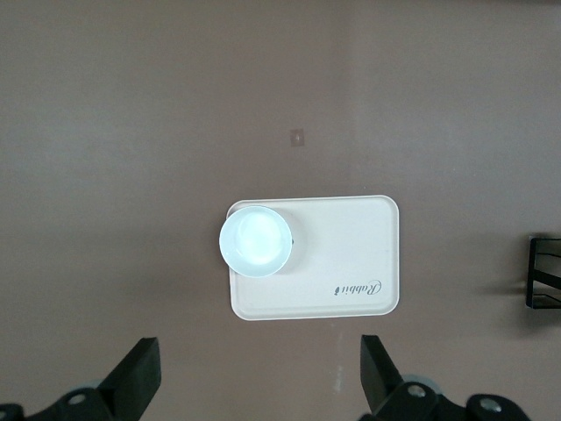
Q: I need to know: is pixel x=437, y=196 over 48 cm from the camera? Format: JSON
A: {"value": true}
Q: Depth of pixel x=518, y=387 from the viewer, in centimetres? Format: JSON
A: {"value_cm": 64.6}
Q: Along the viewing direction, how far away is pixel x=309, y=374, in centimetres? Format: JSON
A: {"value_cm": 63.8}
